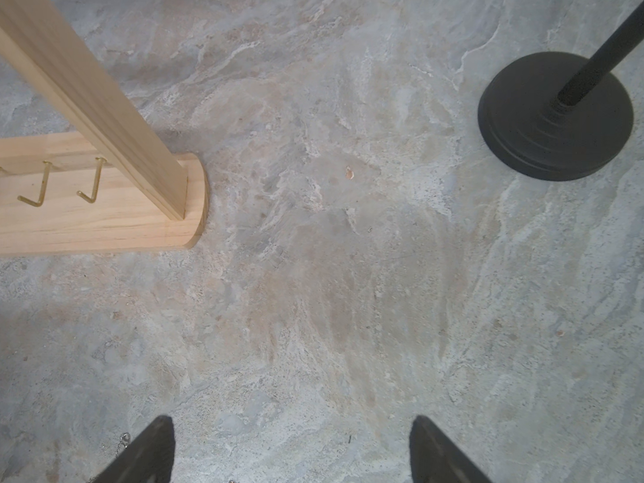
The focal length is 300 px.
> i need the depth for the black stand located at (554, 119)
(Unit: m)
Around 0.287 m.
> What distance separates the spot at pixel (521, 312) from the camera (m)?
Around 0.255 m.
> Estimate how far from the lens the spot at pixel (220, 34) is. (Unit: m)
Around 0.341 m.
